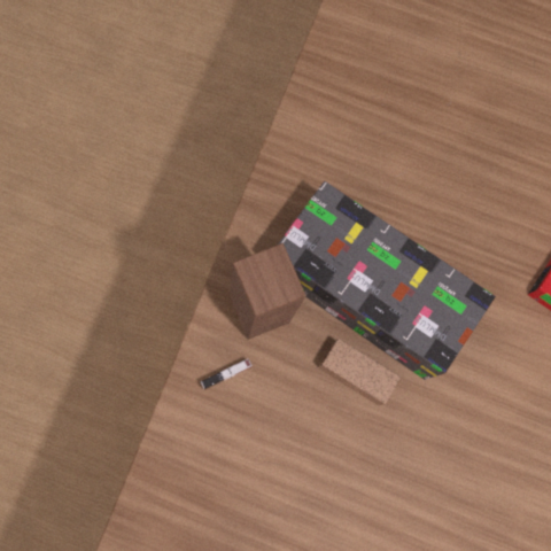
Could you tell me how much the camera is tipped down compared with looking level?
77 degrees
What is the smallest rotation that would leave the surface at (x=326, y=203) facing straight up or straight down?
0 degrees
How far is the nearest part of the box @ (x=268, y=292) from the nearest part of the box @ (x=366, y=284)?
0.6 centimetres
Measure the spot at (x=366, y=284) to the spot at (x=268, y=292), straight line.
12.1 centimetres
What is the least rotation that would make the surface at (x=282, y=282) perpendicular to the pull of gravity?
0 degrees
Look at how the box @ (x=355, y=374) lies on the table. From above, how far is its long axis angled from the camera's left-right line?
31 degrees
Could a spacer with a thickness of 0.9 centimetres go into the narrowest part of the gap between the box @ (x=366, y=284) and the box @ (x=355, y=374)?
Yep
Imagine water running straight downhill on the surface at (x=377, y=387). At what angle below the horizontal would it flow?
0 degrees
